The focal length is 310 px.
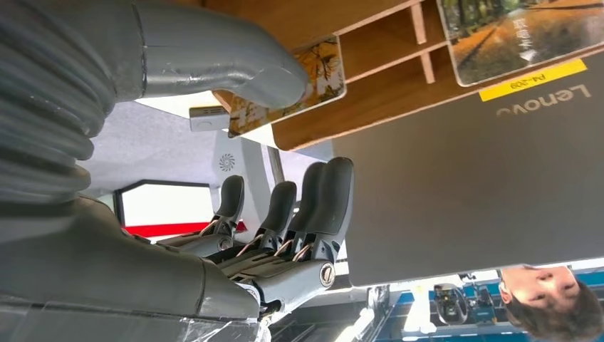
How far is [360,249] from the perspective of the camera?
11.32 inches

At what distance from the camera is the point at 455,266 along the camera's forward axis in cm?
24.7

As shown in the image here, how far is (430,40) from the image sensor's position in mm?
151
